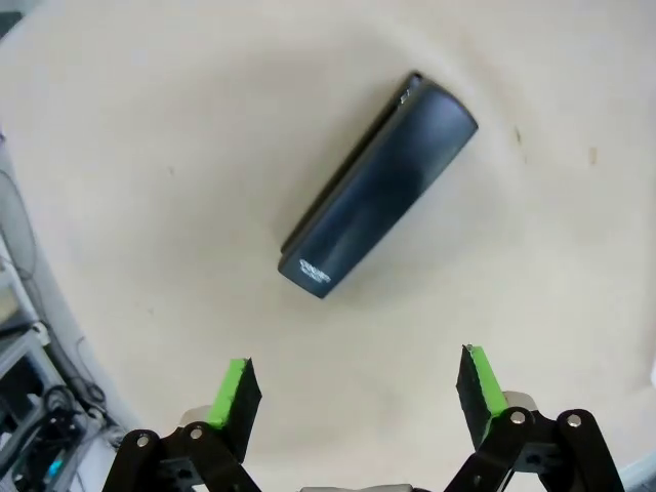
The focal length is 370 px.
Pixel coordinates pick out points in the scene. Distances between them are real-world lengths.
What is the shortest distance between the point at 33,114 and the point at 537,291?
354mm

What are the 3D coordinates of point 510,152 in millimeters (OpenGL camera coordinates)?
(98, 63, -184)

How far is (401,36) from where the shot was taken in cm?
16.1

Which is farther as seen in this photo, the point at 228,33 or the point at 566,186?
the point at 566,186

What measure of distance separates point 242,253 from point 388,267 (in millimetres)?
85

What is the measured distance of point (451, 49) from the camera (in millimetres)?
163

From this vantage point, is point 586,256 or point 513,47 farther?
point 586,256

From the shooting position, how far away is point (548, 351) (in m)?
0.238

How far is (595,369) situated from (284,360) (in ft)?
0.828

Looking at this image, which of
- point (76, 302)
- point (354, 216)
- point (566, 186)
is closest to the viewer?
point (354, 216)

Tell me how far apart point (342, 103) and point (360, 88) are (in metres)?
0.012

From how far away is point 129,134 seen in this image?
0.179 metres

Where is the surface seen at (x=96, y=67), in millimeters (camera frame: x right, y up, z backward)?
(-139, 115, -161)

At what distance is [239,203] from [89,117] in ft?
0.361

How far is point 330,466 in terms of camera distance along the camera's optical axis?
0.284 m

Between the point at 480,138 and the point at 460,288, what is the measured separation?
0.294 ft

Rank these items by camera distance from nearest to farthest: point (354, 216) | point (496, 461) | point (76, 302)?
point (496, 461)
point (354, 216)
point (76, 302)

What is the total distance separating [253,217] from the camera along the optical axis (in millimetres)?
200

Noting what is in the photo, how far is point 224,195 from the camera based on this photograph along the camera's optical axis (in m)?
0.195

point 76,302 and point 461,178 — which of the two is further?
point 76,302

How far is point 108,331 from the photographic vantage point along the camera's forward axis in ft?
0.763

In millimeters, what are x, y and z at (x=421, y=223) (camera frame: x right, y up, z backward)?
(48, 23, -201)

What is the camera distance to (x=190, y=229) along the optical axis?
0.202 metres
